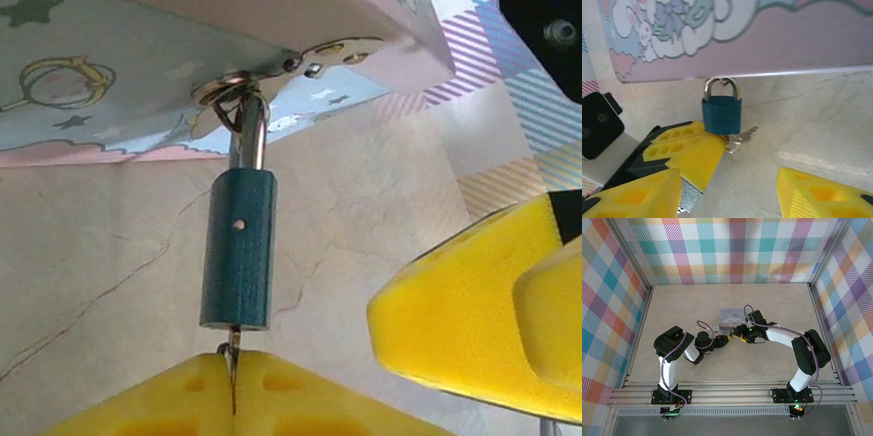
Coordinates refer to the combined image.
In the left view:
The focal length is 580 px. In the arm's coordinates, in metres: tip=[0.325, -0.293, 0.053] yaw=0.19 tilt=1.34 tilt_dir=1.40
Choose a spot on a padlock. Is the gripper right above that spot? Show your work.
Padlock: pixel (238, 250)
Where the gripper would land: (77, 424)
Error right in the picture ≈ -0.015 m, ignoring height (the point only appears right of the landing spot because of the viewpoint)
Error up in the picture ≈ 0.014 m
Picture right, in the arm's axes = (cos(yaw), sin(yaw)) = (cos(0.19), sin(0.19)) = (0.982, 0.189)
Picture up, in the arm's axes = (-sin(yaw), cos(yaw)) = (-0.189, 0.982)
Move = error right · picture right + error up · picture up = -0.015 · (0.982, 0.189) + 0.014 · (-0.189, 0.982) = (-0.017, 0.011) m
New position = tip + move = (0.325, -0.293) + (-0.017, 0.011) = (0.308, -0.282) m
Length of the move = √((-0.017)² + 0.011²) = 0.02025 m
Lined up (within 0.02 m)? 0.02025 ≥ 0.02, so no
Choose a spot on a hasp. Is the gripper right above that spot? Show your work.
Hasp: pixel (284, 74)
Where the gripper would land: (77, 424)
Error right in the picture ≈ -0.017 m, ignoring height (the point only appears right of the landing spot because of the viewpoint)
Error up in the picture ≈ 0.043 m
Picture right, in the arm's axes = (cos(yaw), sin(yaw)) = (cos(0.19), sin(0.19)) = (0.982, 0.189)
Picture up, in the arm's axes = (-sin(yaw), cos(yaw)) = (-0.189, 0.982)
Move = error right · picture right + error up · picture up = -0.017 · (0.982, 0.189) + 0.043 · (-0.189, 0.982) = (-0.025, 0.039) m
New position = tip + move = (0.325, -0.293) + (-0.025, 0.039) = (0.300, -0.254) m
Length of the move = √((-0.025)² + 0.039²) = 0.046 m
Lined up (within 0.02 m)? 0.046 ≥ 0.02, so no
